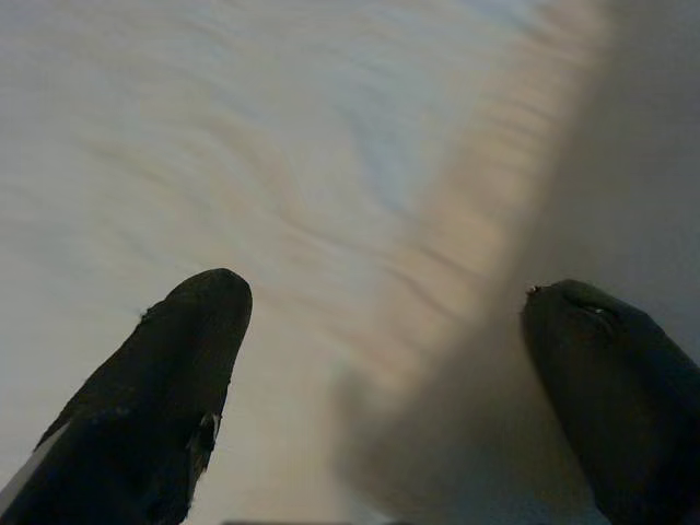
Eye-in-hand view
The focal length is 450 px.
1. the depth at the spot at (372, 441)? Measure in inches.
7.6 in.
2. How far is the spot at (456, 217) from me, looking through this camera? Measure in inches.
9.9 in.
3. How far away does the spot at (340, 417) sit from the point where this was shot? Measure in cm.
20.2 cm.
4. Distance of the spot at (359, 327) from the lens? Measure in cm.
22.5 cm.
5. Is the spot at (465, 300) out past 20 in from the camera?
No.
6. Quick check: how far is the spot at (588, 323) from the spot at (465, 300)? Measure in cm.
14.2 cm.
